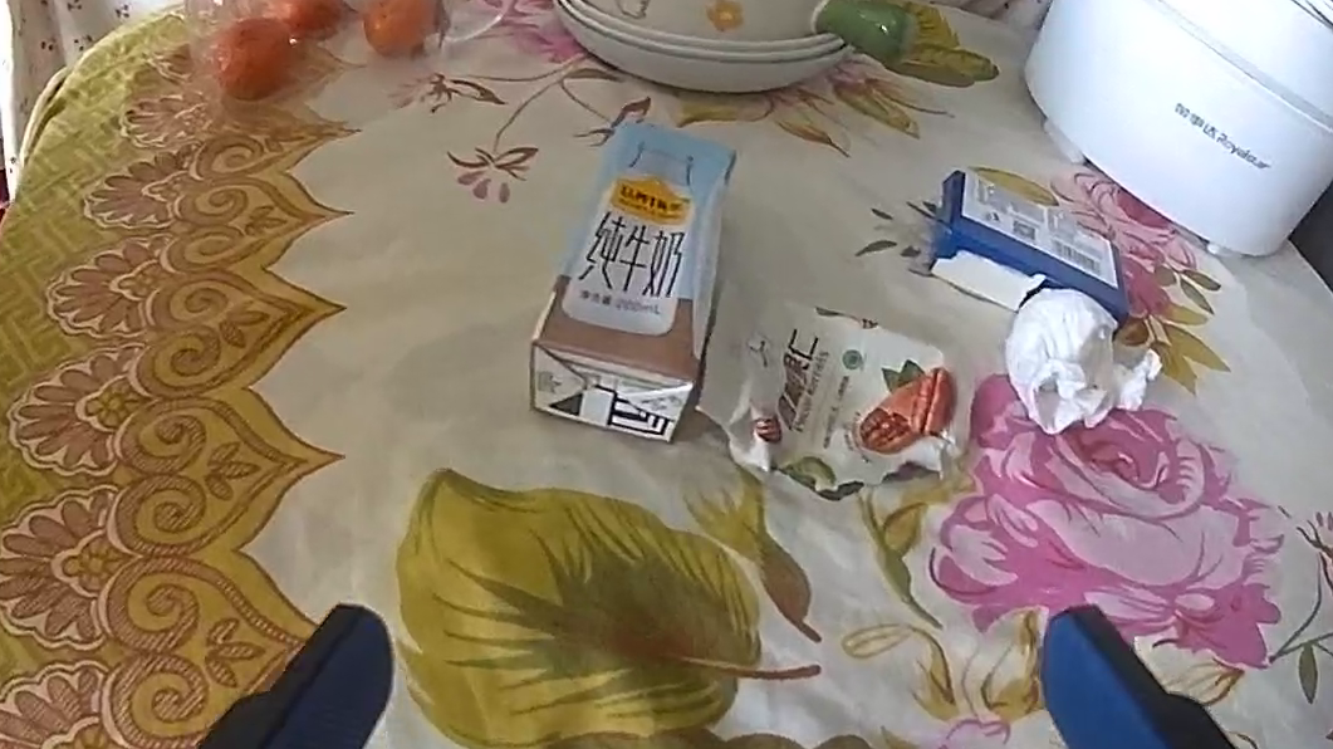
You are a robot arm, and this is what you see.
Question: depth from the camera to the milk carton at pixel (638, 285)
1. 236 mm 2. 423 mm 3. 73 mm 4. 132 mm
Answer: 1.

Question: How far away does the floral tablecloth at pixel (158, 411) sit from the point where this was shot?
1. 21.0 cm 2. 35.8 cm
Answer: 1.

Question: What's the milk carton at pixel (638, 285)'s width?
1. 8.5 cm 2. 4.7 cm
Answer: 2.

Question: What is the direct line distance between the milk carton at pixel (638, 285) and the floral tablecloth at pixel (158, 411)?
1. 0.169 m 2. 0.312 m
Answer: 1.

